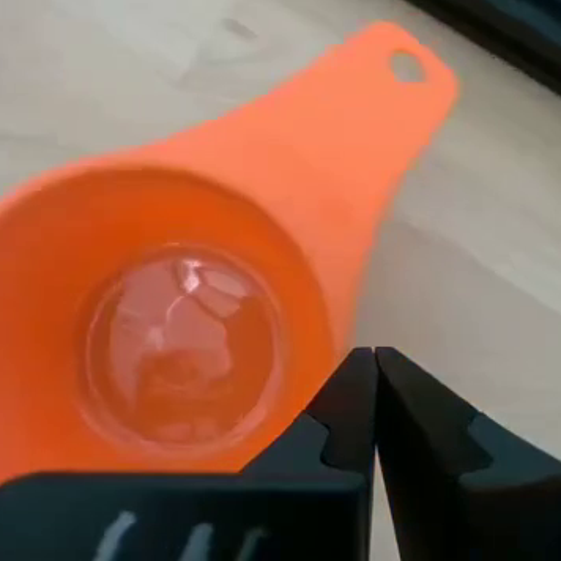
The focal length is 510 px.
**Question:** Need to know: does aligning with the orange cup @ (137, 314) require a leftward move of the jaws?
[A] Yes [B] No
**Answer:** A

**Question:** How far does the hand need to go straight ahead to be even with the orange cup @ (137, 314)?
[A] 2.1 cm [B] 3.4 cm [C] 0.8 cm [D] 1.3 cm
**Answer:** B

